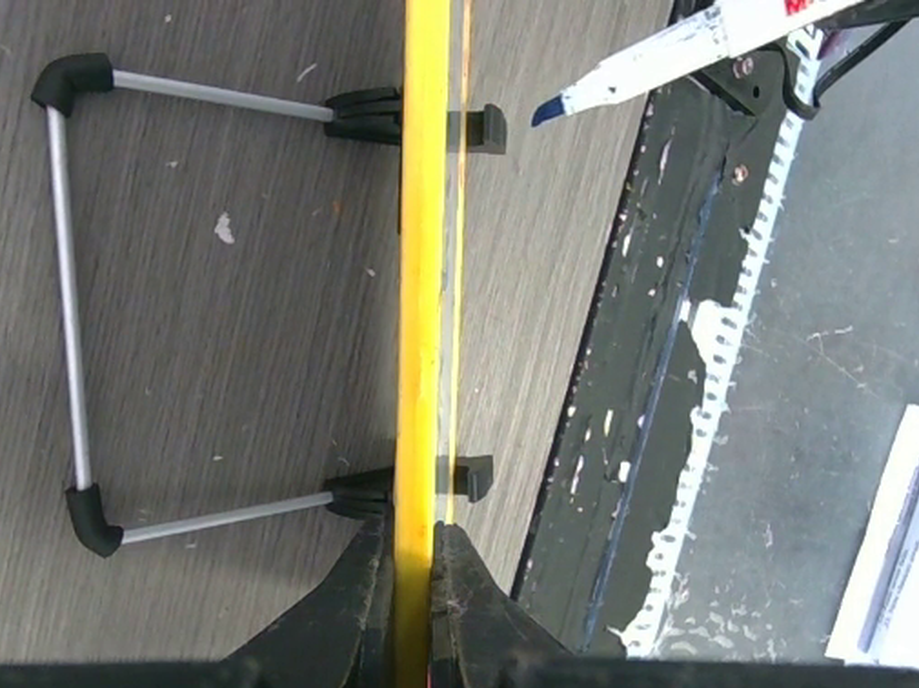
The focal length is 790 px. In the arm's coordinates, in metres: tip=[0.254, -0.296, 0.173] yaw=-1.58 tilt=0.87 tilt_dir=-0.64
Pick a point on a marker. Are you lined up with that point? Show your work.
Marker: pixel (632, 80)
Going straight down, the gripper lands at: (156, 414)
Gap right in the picture ≈ 0.037 m
Gap up in the picture ≈ 0.082 m
Picture right, in the arm's axes = (cos(yaw), sin(yaw)) = (cos(-1.58), sin(-1.58)) = (-0.009, -1.000)
Picture up, in the arm's axes = (-sin(yaw), cos(yaw)) = (1.000, -0.009)
Move = gap right × picture right + gap up × picture up = 0.037 × (-0.009, -1.000) + 0.082 × (1.000, -0.009) = (0.082, -0.038) m
New position = tip + move = (0.254, -0.296) + (0.082, -0.038) = (0.336, -0.334) m
Length of the move = √(0.082² + (-0.038)²) = 0.090 m
Lined up (within 0.02 m)? 0.090 ≥ 0.02, so no
